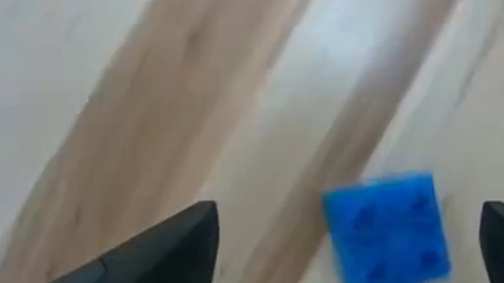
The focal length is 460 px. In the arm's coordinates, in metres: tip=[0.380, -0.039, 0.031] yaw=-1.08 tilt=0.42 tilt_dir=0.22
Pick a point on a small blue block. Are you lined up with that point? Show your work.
Small blue block: at (387, 233)
Where the gripper would land: (337, 214)
Offset right in the picture ≈ 0.014 m
Offset up in the picture ≈ -0.005 m
Picture right, in the arm's axes = (cos(yaw), sin(yaw)) = (cos(-1.08), sin(-1.08)) = (0.471, -0.882)
Picture up, in the arm's axes = (-sin(yaw), cos(yaw)) = (0.882, 0.471)
Move = offset right × picture right + offset up × picture up = 0.014 × (0.471, -0.882) + (-0.005) × (0.882, 0.471) = (0.002, -0.015) m
Target = tip + move = (0.380, -0.039) + (0.002, -0.015) = (0.382, -0.054) m
Length of the move = √(0.002² + (-0.015)²) = 0.015 m
Lined up (within 0.02 m)? 0.015 < 0.02, so yes
